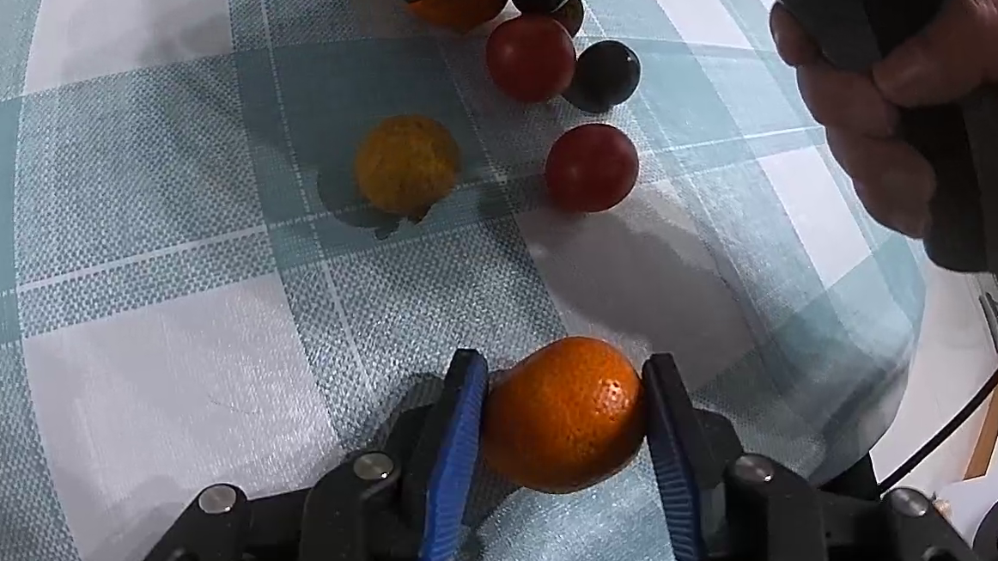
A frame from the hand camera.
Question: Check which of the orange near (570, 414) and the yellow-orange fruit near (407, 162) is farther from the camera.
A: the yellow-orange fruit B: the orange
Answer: A

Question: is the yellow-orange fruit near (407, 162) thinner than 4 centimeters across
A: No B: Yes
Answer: B

